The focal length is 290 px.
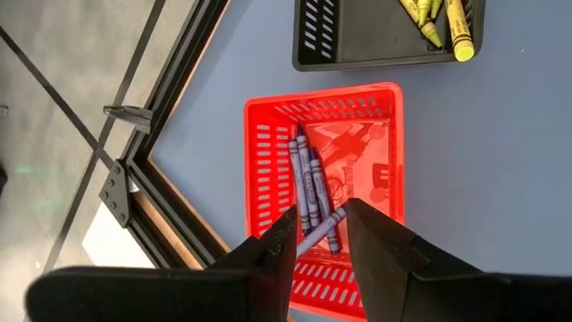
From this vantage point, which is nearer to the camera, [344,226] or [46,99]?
[344,226]

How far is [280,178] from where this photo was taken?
0.250 meters

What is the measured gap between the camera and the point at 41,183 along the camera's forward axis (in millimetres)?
2094

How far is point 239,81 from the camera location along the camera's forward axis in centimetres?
28.7

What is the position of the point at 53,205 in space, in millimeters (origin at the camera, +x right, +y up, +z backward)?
(-1676, -296, -2037)

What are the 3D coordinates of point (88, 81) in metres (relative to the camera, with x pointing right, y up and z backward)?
(-1.231, 0.504, -1.765)

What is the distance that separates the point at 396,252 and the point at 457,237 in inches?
6.89

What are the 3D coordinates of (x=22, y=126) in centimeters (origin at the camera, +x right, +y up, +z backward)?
(-202.3, 28.2, -217.9)

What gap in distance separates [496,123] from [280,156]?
0.160 m

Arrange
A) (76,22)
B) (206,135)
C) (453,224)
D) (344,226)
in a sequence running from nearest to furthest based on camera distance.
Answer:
1. (453,224)
2. (344,226)
3. (206,135)
4. (76,22)

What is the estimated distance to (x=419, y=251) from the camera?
6.7 centimetres

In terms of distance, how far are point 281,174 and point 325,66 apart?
0.100 meters

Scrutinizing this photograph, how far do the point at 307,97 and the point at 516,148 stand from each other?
0.469 ft

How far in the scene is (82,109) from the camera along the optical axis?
1.808 m

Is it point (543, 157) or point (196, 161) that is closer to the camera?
point (543, 157)

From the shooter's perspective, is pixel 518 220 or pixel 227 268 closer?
pixel 227 268

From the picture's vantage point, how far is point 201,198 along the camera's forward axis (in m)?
0.317

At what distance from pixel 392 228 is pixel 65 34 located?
2.474m

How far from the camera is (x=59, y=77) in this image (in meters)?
1.918

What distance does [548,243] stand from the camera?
0.609 feet

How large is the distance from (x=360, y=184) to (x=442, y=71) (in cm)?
10.3

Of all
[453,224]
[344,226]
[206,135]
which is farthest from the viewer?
[206,135]

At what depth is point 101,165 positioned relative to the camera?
1.745m
